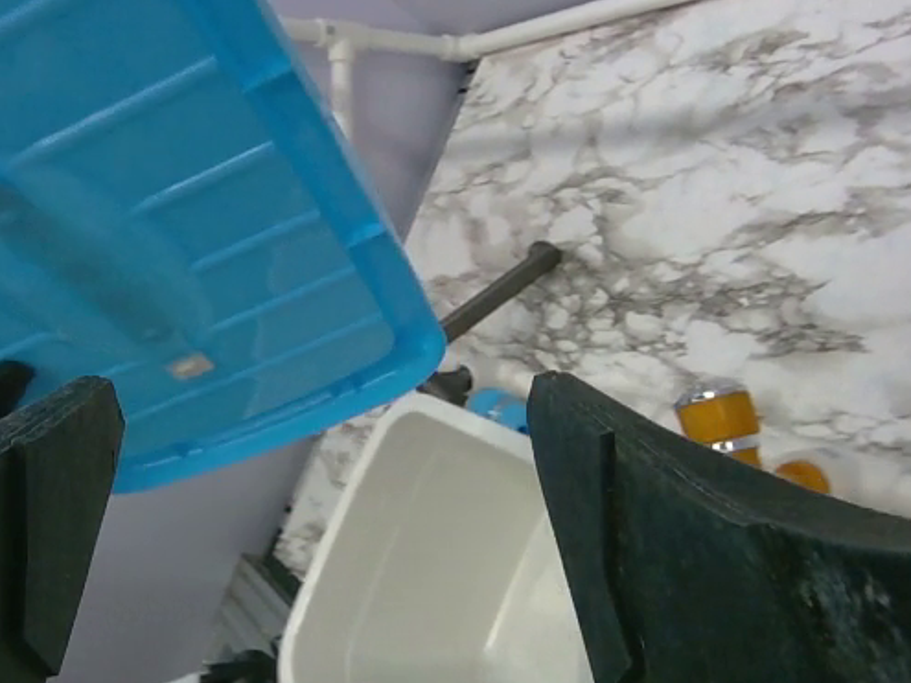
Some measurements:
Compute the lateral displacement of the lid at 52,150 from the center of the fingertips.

left 9.6 cm

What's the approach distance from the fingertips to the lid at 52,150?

11.4 cm

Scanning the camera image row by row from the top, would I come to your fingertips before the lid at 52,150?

no

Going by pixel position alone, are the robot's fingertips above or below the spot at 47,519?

above

